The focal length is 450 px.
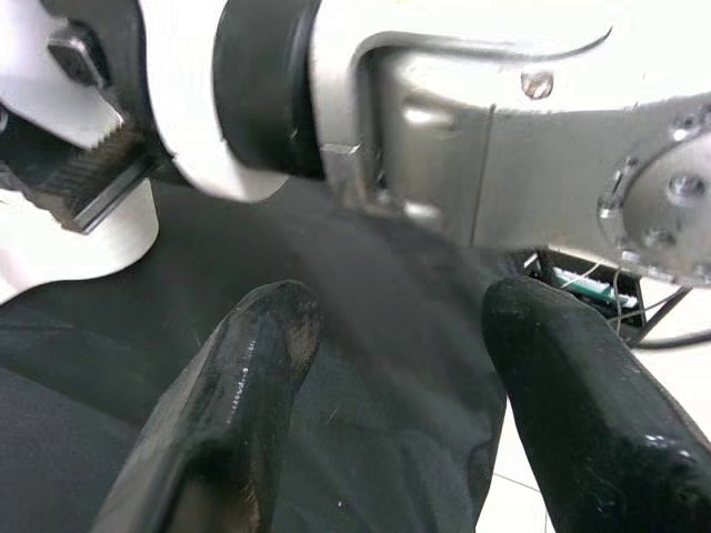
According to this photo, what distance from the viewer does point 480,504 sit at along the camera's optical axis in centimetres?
19.3

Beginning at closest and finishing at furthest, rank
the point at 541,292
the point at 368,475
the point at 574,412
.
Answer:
the point at 574,412
the point at 541,292
the point at 368,475

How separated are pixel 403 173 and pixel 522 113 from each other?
0.03m

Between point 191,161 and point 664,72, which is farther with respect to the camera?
point 191,161

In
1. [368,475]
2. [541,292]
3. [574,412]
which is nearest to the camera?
[574,412]

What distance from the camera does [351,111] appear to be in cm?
8.2

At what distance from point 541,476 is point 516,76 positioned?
0.209 feet

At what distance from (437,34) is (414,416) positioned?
176mm

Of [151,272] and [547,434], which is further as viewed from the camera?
[151,272]

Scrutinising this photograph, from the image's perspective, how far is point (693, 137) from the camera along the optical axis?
7.0 centimetres

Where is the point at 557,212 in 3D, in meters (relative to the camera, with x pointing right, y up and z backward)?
(0.036, 0.010, -0.081)

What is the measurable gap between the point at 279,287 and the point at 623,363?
2.48 inches

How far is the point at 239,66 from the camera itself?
0.08 meters

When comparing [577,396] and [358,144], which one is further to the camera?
[358,144]

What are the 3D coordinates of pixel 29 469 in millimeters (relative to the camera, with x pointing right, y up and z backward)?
(-113, -69, -155)

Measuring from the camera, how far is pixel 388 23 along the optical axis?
0.08 m

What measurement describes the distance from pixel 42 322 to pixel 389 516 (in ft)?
0.54

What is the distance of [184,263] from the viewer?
0.22m

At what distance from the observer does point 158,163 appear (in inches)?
4.08

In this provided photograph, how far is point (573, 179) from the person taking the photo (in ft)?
0.26

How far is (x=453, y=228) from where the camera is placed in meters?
0.09

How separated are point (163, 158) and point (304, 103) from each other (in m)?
0.04

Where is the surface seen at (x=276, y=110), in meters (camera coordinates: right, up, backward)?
(-0.016, 0.030, -0.088)
